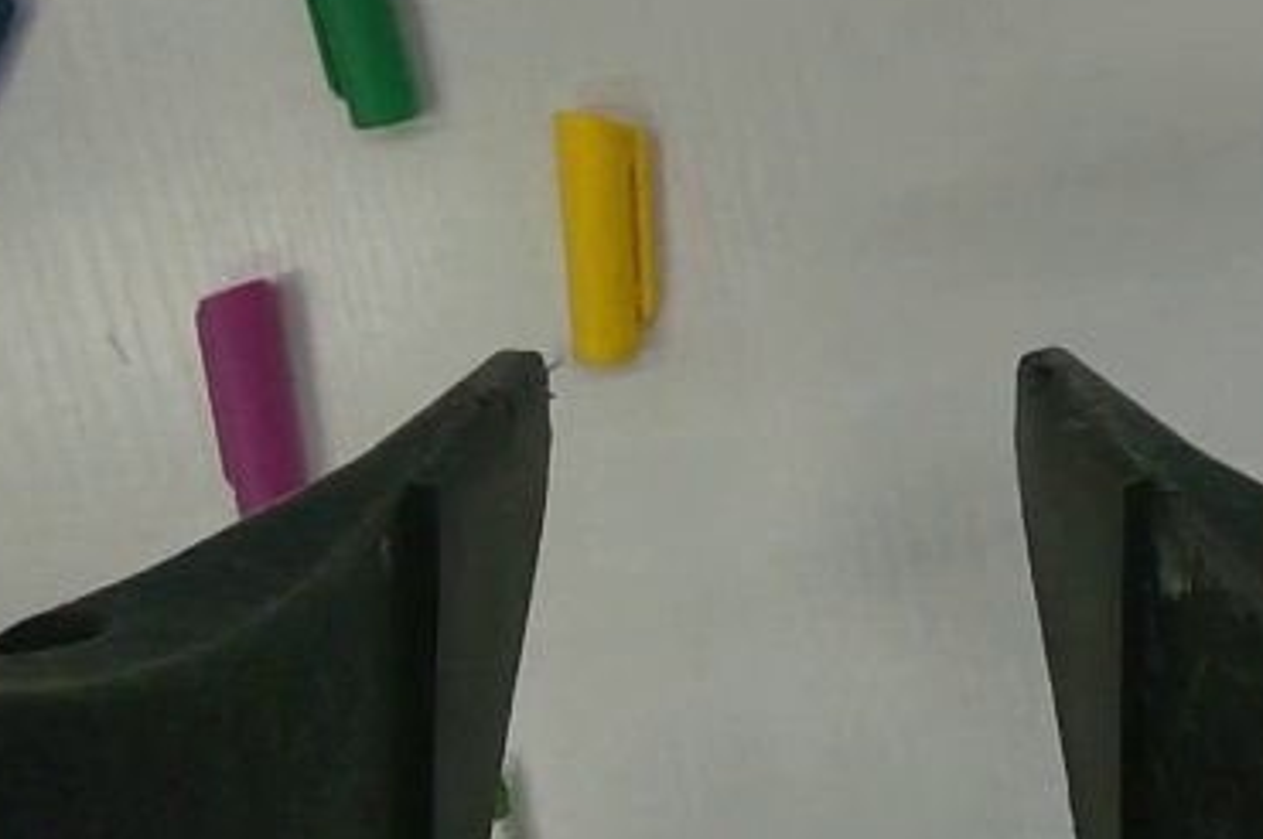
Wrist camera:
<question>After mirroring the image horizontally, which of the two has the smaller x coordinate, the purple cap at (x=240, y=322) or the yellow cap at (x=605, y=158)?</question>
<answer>The yellow cap</answer>
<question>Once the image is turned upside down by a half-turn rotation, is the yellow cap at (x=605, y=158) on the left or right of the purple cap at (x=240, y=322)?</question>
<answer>Left</answer>
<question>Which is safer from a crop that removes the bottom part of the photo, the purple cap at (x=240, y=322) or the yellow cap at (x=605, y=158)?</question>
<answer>The yellow cap</answer>
